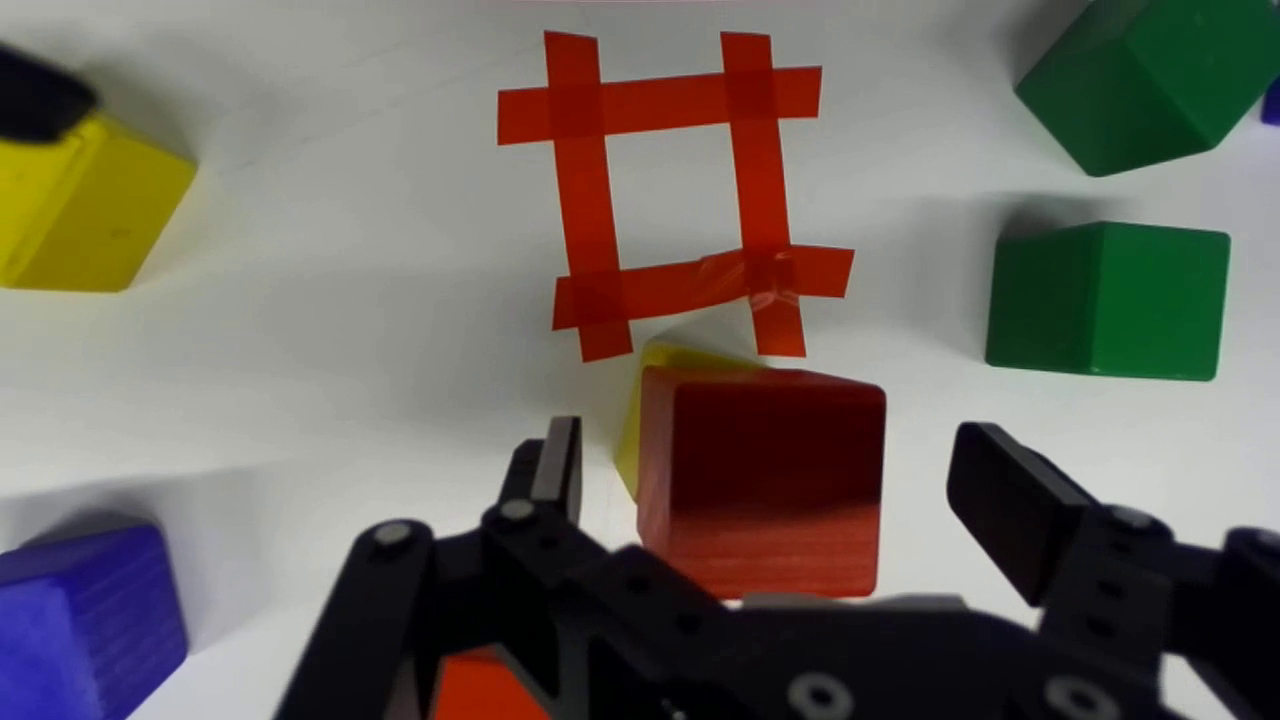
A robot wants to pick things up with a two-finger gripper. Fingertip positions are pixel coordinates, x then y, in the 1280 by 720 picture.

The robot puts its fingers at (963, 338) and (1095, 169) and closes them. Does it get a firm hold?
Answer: No

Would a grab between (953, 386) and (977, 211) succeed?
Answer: No

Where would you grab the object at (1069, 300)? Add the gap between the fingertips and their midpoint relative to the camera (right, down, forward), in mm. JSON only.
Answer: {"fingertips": [[1047, 395], [1124, 213]], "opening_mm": 72, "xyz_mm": [166, -20, 250]}

